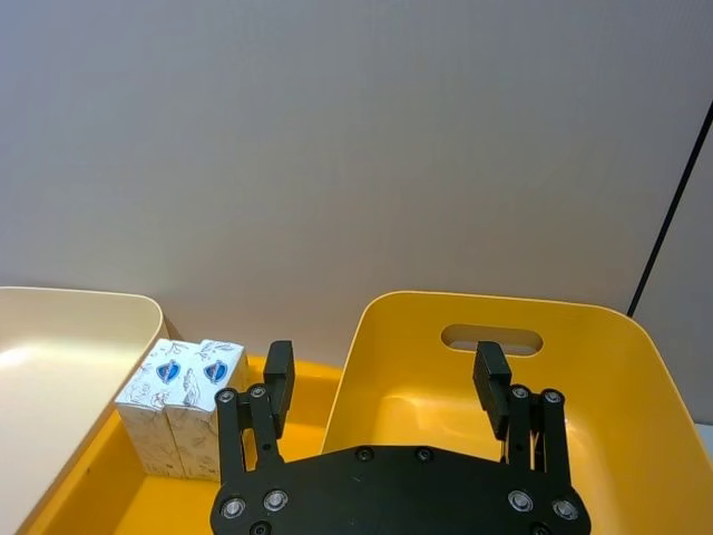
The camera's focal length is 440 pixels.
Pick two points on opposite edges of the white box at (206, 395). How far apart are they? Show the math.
Physical size ≈ 10.5 cm
Edge pixels: (184, 470), (222, 343)
Size in the image = sqrt((222 - 184)^2 + (470 - 343)^2) = 133 px
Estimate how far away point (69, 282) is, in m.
0.44
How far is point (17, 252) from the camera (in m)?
0.43
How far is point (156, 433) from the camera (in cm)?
31.0
